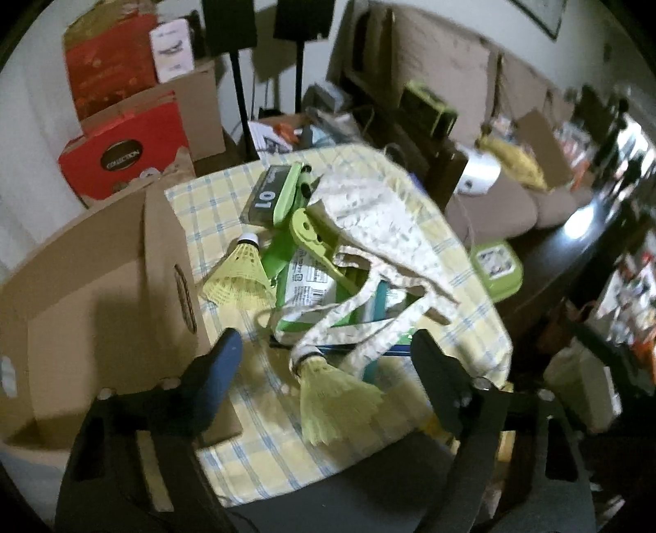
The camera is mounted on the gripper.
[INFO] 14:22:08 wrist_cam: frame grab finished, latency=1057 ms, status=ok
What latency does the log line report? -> 1057 ms
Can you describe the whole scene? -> A gripper's black jaws reach toward a small table covered with a checked cloth, which holds a pile of green items, yellow shuttlecocks and a pale patterned fabric with straps. An open cardboard box sits to the left with red boxes behind it. A sofa and a cluttered dark surface are on the right.
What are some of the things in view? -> Shuttlecocks, patterned fabric with straps, green packages, checked tablecloth, cardboard box, red boxes, sofa
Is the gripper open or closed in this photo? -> The gripper is open, with its jaws spread apart.
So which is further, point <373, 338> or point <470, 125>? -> Point <470, 125> is the farther one.
